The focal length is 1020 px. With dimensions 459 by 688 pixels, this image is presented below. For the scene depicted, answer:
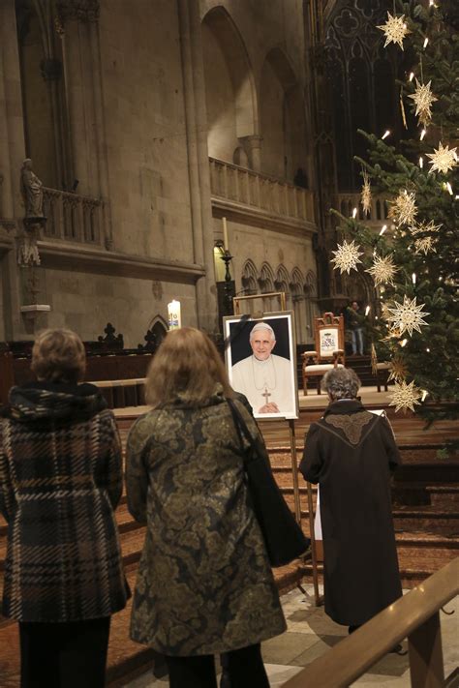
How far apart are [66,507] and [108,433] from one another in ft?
0.80

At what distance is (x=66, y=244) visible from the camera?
1662 cm

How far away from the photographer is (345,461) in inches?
185

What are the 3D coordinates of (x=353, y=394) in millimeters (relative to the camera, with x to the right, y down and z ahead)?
(579, 234, 4742)

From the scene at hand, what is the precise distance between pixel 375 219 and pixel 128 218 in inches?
422

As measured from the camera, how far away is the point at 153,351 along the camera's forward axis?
15.6 m

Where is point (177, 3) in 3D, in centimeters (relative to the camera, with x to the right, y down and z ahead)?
(-106, -695, 2077)

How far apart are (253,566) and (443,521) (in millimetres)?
4170

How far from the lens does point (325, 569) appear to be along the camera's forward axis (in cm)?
476

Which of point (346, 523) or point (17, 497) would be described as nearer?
point (17, 497)

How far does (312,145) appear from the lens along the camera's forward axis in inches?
1045

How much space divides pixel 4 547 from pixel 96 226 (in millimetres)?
12347

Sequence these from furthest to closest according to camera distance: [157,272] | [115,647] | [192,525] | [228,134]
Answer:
[228,134] > [157,272] > [115,647] > [192,525]

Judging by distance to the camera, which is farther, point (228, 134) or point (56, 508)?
point (228, 134)

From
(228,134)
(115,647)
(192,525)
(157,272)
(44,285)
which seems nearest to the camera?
(192,525)

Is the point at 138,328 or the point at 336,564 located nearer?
the point at 336,564

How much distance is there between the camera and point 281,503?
2.94m

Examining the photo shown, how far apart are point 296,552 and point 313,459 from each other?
1824 mm

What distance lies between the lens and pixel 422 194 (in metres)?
6.05

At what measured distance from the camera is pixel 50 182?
18.4 m

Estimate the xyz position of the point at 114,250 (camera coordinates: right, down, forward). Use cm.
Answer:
(-202, -165, 1792)

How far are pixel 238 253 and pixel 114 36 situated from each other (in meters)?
5.97

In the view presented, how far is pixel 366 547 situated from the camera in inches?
184
